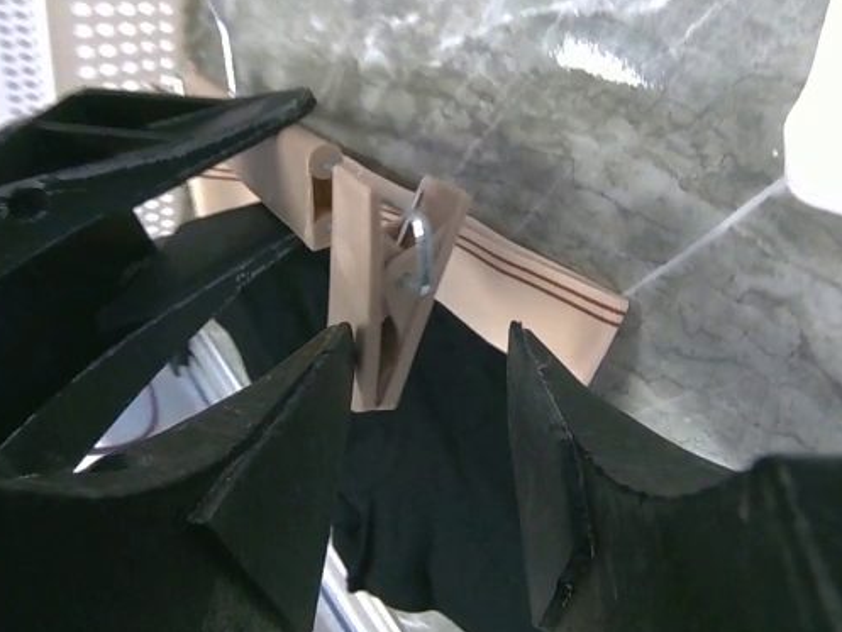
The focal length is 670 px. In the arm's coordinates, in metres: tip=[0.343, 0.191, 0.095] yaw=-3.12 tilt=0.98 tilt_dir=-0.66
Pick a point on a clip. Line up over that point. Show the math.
Clip: pixel (388, 261)
Going straight down, the gripper lands at: (427, 340)
Gap right in the picture ≈ -0.006 m
Gap up in the picture ≈ 0.018 m
Picture right, in the arm's axes = (cos(yaw), sin(yaw)) = (cos(-3.12), sin(-3.12)) = (-1.000, -0.022)
Picture up, in the arm's axes = (-sin(yaw), cos(yaw)) = (0.022, -1.000)
Move = gap right * picture right + gap up * picture up = -0.006 * (-1.000, -0.022) + 0.018 * (0.022, -1.000) = (0.006, -0.018) m
New position = tip + move = (0.343, 0.191) + (0.006, -0.018) = (0.349, 0.173) m
Distance to move = sqrt(0.006^2 + (-0.018)^2) = 0.019 m
Lined up before the move (within 0.02 m)? 0.019 < 0.02, so yes
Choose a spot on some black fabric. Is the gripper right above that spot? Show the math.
Black fabric: pixel (426, 524)
Going straight down, the gripper lands at: (427, 340)
Gap right in the picture ≈ -0.104 m
Gap up in the picture ≈ -0.161 m
Picture right, in the arm's axes = (cos(yaw), sin(yaw)) = (cos(-3.12), sin(-3.12)) = (-1.000, -0.022)
Picture up, in the arm's axes = (-sin(yaw), cos(yaw)) = (0.022, -1.000)
Move = gap right * picture right + gap up * picture up = -0.104 * (-1.000, -0.022) + (-0.161) * (0.022, -1.000) = (0.100, 0.163) m
New position = tip + move = (0.343, 0.191) + (0.100, 0.163) = (0.443, 0.354) m
Distance to move = sqrt(0.100^2 + 0.163^2) = 0.191 m
Lined up (within 0.02 m)? 0.191 >= 0.02, so no
